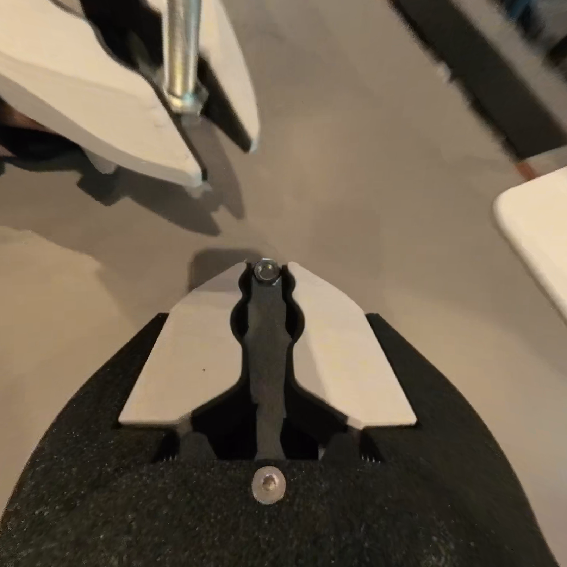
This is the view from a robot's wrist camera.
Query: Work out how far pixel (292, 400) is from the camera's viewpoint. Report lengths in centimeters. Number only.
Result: 7.1
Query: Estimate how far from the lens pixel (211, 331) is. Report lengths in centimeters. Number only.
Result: 8.5
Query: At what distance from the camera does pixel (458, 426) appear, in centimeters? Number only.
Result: 6.2
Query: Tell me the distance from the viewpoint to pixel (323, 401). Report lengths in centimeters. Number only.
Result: 6.6
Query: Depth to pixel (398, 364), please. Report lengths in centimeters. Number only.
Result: 7.7
